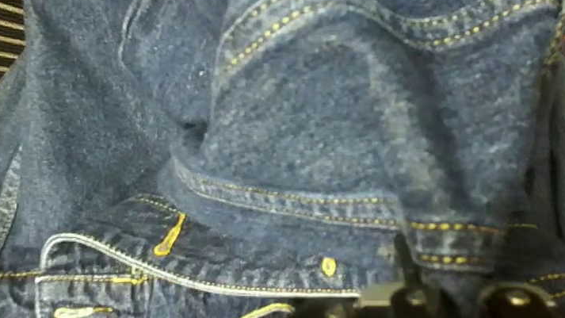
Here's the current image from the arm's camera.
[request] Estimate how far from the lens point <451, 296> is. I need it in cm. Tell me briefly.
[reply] From where the picture was taken, point <451, 296> is about 14.0 cm away.
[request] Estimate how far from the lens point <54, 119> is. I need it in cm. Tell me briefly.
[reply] From where the picture was taken, point <54, 119> is about 34.7 cm away.
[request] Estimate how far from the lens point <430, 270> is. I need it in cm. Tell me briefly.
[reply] From where the picture was taken, point <430, 270> is about 14.7 cm away.
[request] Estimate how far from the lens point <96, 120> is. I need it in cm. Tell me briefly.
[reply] From where the picture was taken, point <96, 120> is about 35.0 cm away.
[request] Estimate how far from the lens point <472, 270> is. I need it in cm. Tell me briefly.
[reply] From where the picture was taken, point <472, 270> is about 13.7 cm away.
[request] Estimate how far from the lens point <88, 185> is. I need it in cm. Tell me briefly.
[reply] From where the picture was taken, point <88, 185> is about 35.3 cm away.
